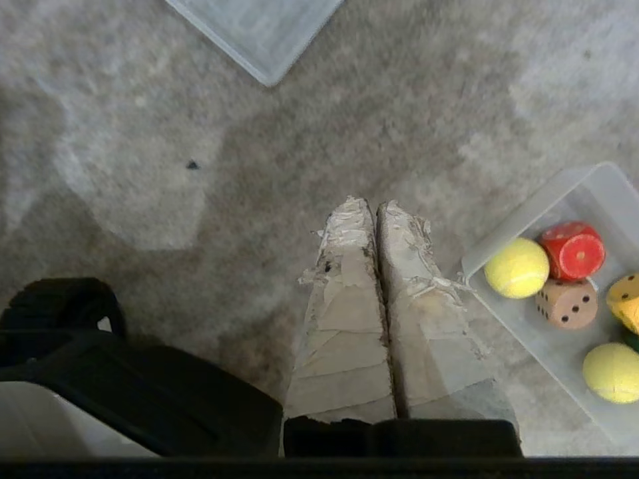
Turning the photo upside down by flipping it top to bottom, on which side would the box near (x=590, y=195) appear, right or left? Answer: right
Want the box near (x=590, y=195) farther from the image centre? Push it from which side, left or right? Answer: left
